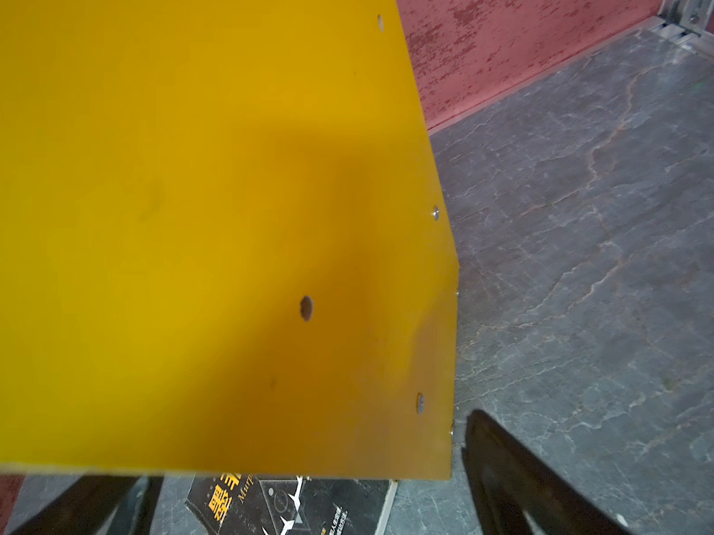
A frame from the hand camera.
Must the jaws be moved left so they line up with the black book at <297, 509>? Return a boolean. True
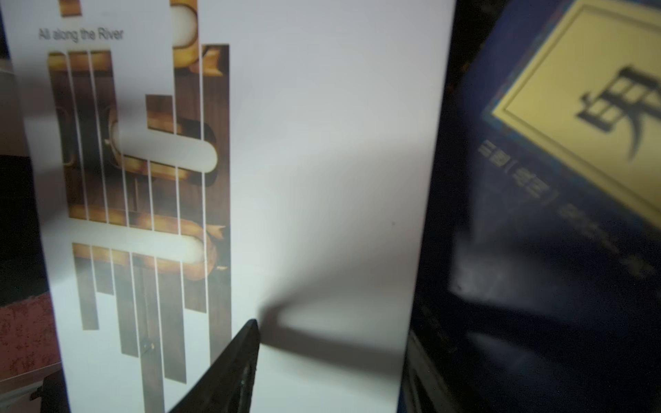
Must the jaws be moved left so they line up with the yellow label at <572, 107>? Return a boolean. False
